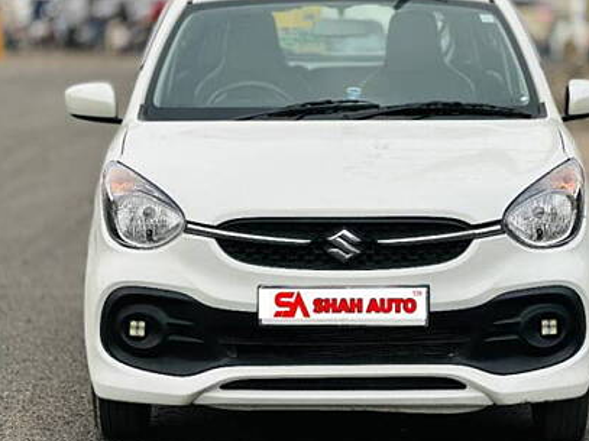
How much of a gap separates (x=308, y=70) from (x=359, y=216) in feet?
4.91

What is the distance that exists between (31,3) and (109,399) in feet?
144

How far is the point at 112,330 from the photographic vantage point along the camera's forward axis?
6061 mm

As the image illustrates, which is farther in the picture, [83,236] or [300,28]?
[83,236]

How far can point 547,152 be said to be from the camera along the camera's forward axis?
632cm

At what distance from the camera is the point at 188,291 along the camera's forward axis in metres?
5.93

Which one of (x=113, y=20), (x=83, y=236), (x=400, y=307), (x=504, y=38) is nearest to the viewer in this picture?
(x=400, y=307)

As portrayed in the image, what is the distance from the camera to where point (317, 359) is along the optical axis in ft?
19.3

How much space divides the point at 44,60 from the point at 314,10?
3383 cm

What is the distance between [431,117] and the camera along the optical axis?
22.1ft

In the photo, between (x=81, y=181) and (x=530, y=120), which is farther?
(x=81, y=181)

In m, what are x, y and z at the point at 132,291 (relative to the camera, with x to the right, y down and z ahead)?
(-0.52, 0.23, 6.01)

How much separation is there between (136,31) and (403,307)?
38.2 m

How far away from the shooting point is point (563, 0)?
3716 cm

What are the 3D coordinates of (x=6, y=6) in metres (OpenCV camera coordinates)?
(-7.21, -5.36, 46.42)

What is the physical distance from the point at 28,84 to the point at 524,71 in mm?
24067

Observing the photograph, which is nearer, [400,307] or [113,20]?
[400,307]

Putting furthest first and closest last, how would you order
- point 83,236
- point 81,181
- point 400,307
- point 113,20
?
point 113,20, point 81,181, point 83,236, point 400,307

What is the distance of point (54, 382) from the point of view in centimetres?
758

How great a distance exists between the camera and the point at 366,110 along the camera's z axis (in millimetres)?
6801

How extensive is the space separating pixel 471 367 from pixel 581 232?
2.02ft

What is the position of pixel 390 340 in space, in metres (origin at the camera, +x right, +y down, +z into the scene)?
(0.30, 0.38, 5.88)

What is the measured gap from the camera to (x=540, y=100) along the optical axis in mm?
6912
